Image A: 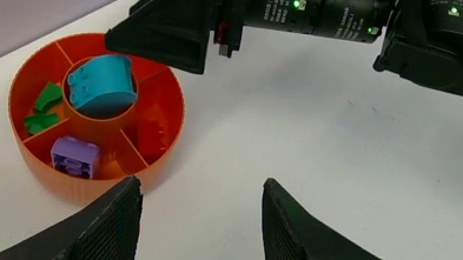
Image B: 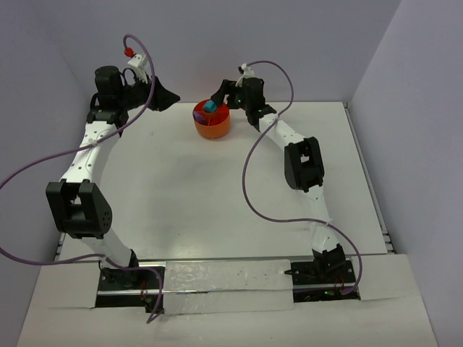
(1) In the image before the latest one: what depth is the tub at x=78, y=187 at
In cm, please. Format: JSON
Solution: {"estimate_cm": 38.6}
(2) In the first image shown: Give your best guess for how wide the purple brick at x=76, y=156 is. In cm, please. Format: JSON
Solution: {"estimate_cm": 3.4}
